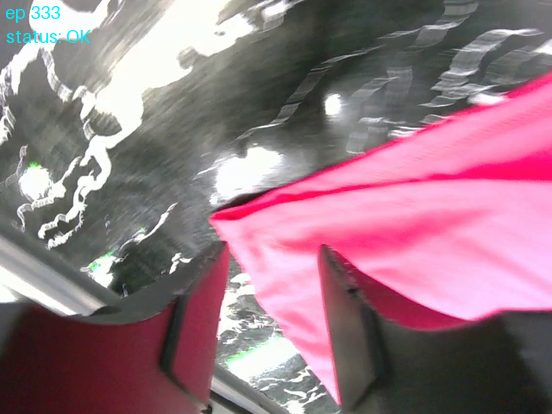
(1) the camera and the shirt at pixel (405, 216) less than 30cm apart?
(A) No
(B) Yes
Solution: B
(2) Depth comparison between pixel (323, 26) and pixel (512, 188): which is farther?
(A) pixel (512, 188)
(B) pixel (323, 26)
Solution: A
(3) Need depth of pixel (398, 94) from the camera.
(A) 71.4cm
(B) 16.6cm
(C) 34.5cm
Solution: B
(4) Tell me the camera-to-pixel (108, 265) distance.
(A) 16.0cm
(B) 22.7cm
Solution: B
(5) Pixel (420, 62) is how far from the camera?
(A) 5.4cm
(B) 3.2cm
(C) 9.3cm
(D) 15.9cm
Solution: D
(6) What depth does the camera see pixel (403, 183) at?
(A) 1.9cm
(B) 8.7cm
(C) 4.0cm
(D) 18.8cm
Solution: D
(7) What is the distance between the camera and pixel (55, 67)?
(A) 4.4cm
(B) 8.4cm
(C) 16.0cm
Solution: C
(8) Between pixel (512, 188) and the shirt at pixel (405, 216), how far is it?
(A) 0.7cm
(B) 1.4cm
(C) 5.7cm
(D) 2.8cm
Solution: C
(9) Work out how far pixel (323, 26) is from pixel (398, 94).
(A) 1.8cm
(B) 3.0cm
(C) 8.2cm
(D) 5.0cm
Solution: D
